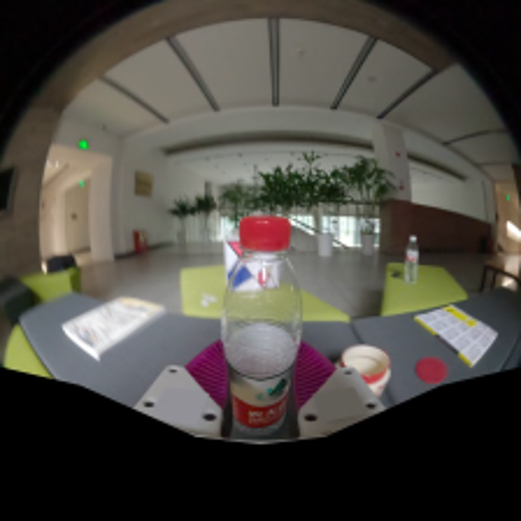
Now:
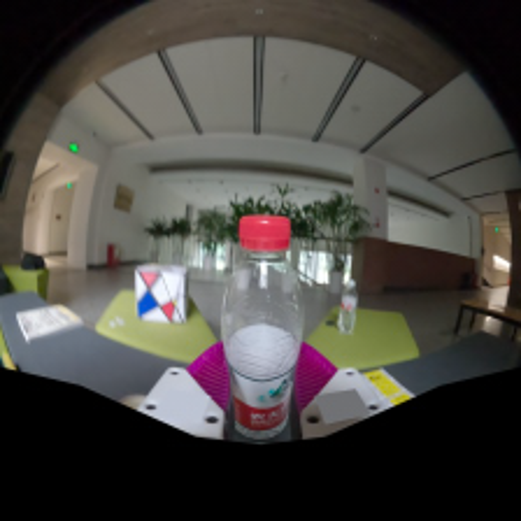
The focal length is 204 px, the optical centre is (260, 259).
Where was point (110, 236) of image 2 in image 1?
[134, 223]
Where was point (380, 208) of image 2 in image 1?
[403, 171]
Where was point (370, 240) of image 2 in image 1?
[397, 203]
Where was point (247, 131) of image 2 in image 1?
[266, 104]
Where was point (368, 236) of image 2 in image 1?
[395, 198]
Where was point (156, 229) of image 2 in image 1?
[180, 209]
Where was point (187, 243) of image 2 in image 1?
[210, 219]
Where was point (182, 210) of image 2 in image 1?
[202, 188]
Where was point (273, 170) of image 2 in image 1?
[293, 139]
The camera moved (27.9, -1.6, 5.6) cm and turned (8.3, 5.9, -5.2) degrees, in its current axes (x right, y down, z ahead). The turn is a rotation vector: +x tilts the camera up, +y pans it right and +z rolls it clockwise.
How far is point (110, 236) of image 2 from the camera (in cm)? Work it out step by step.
Same point in image 1: (134, 223)
Lens distortion: too large to triangulate
Depth ≈ 415.5 cm
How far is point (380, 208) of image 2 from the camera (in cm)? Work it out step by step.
Same point in image 1: (403, 171)
Lens distortion: too large to triangulate
Depth ≈ 374.5 cm
